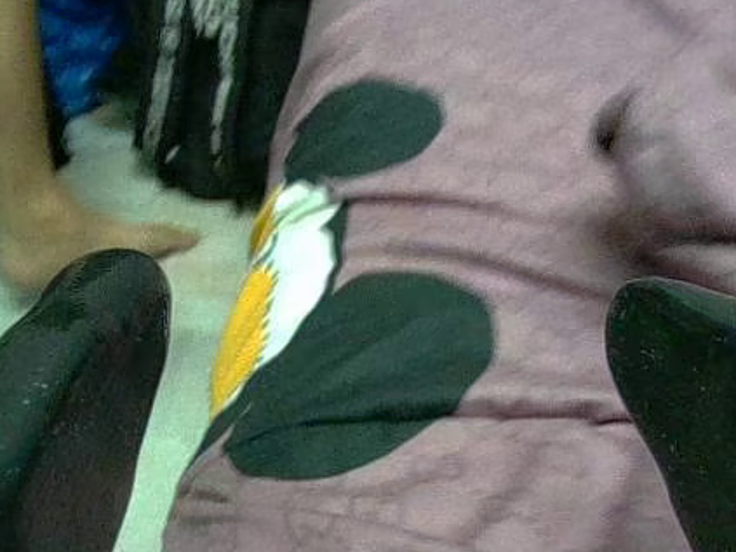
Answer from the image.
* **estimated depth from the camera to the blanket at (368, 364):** 0.25 m.
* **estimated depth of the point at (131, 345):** 0.08 m.
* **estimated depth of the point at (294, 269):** 0.31 m.
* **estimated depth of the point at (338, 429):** 0.23 m.
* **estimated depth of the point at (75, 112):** 1.19 m.
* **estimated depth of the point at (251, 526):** 0.21 m.
